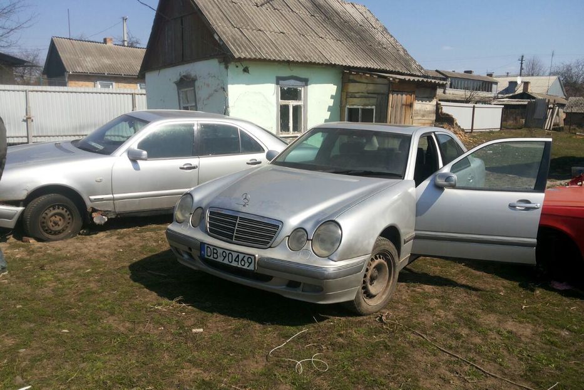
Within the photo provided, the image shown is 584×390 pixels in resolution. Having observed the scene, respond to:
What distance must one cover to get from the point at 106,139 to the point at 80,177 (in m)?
0.90

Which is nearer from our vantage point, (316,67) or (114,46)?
(316,67)

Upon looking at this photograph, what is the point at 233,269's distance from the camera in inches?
146

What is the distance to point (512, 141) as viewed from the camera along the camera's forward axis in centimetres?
479

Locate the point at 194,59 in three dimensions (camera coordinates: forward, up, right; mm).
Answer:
(13273, 3873, -2791)

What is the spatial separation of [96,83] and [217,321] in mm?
33146

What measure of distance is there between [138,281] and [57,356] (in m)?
1.41

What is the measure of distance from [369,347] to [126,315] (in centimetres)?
193

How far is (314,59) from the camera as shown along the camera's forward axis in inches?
518

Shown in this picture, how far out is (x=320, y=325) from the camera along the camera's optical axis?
3.68 metres

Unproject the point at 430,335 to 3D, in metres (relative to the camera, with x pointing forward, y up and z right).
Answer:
(3.61, -1.09, 1.08)

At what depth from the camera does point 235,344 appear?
131 inches

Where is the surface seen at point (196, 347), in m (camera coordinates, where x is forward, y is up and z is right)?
(3.28, -1.07, -0.68)

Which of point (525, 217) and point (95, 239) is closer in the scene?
point (525, 217)

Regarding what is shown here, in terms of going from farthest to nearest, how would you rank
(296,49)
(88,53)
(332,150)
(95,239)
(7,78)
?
(88,53) → (7,78) → (296,49) → (95,239) → (332,150)

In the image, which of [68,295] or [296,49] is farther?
[296,49]

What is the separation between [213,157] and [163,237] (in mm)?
1298

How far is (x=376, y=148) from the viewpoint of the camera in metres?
4.69

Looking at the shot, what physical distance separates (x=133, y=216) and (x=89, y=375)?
3.39m

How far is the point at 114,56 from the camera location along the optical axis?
111ft

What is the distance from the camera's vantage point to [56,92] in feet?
54.0

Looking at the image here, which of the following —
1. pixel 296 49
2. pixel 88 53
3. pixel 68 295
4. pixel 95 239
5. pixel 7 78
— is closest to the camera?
pixel 68 295

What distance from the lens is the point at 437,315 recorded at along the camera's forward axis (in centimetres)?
397
